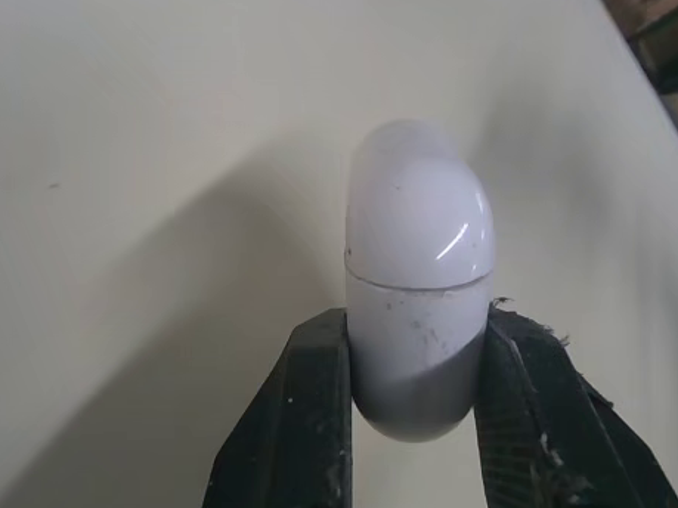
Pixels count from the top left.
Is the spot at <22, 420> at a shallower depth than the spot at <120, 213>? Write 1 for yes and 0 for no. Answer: 1
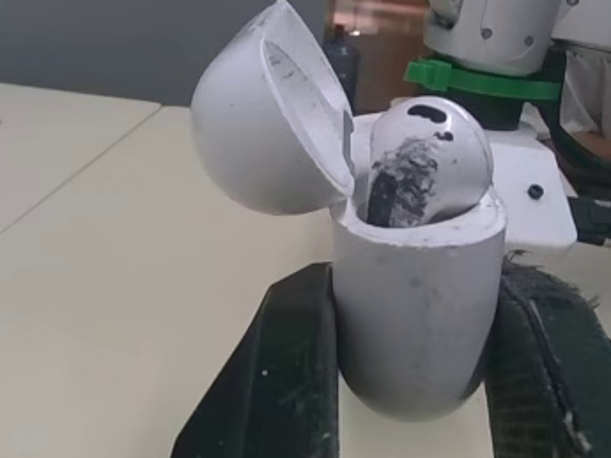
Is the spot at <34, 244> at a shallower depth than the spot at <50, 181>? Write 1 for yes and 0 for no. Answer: 1
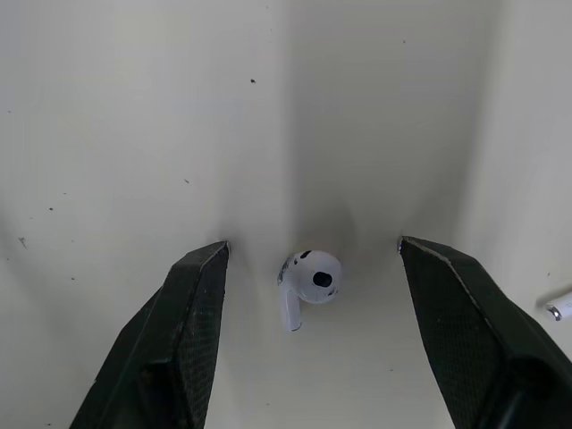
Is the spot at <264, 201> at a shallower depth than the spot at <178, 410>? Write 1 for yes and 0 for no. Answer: 0
